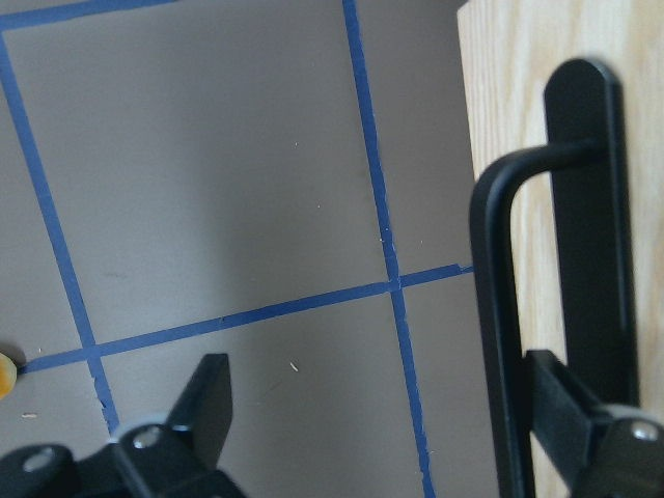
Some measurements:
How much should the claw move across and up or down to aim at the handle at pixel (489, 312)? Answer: Adjust 3.0 centimetres right and 2.5 centimetres up.
